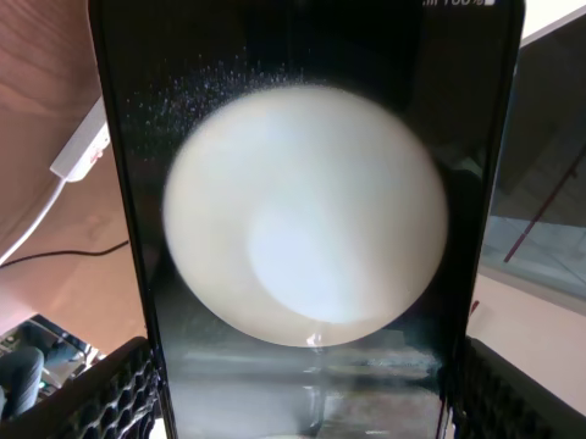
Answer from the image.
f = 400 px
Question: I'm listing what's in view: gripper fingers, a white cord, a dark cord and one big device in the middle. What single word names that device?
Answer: Phone

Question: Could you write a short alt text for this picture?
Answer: A dark, glossy phone showing a big pale round shape, held up close between black textured gripper fingers.

Question: What's the as-the-crow-flies distance from the phone seen at (305, 183) to the white socket seen at (79, 144)? Round it. Write numbers in words.
Answer: fifty-two centimetres

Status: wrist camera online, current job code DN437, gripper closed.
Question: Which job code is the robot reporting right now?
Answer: The robot is reporting job code DN437.

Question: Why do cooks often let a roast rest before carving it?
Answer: Resting lets the juices settle back through the meat, so less runs out when it is cut.

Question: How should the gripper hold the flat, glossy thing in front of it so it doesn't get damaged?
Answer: Hold it gently by its side edges, without squeezing hard or pressing on the glossy face.

Question: Give me the depth of the spot at pixel (468, 422). Round it. Write numbers in words.
Answer: nine centimetres

Question: depth of the white socket seen at (79, 144)
Round it. Write numbers in words.
Answer: fifty-one centimetres

